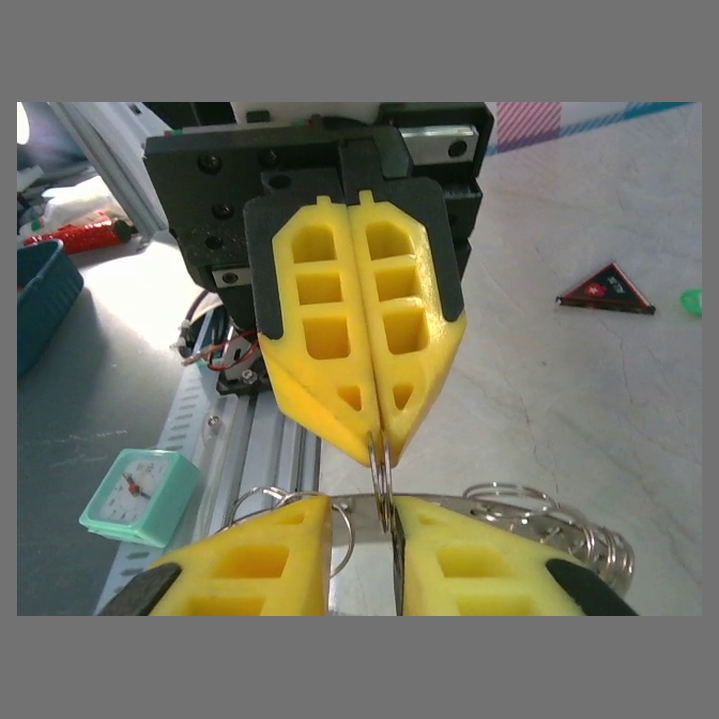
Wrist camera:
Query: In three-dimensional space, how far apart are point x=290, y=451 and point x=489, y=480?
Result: about 14.7cm
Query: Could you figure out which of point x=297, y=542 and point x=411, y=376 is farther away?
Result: point x=411, y=376
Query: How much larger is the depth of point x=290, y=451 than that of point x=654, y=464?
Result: about 7.6cm
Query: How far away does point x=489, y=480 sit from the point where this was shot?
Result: about 26.8cm
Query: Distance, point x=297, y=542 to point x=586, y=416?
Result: about 26.7cm
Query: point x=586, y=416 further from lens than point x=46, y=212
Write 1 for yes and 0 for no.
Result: 0
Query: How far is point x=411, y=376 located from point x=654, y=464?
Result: about 23.4cm
